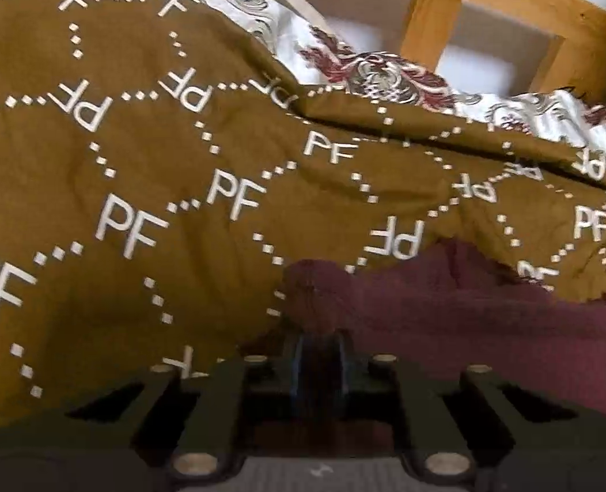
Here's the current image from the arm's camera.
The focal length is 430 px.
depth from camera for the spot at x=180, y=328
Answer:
Around 19.6 cm.
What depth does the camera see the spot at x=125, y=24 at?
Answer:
The spot at x=125, y=24 sits about 21.8 cm away.
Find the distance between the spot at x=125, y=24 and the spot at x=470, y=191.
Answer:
It comes to 24.4 cm.
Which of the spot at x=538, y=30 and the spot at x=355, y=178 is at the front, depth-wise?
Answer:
Should be the spot at x=355, y=178.
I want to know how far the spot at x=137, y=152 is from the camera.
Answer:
Around 21.1 cm.
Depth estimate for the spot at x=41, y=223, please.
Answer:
Roughly 16.3 cm from the viewpoint.
